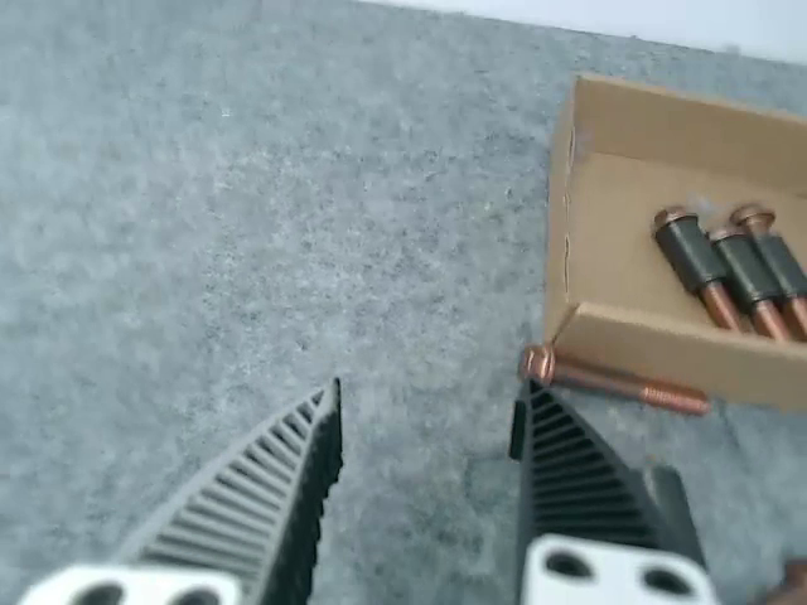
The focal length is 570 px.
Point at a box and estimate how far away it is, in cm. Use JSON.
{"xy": [637, 150], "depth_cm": 31.2}
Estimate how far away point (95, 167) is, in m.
0.27
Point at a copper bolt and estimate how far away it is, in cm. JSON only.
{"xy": [542, 364], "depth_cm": 21.3}
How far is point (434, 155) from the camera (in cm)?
30.1
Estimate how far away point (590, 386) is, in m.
0.22
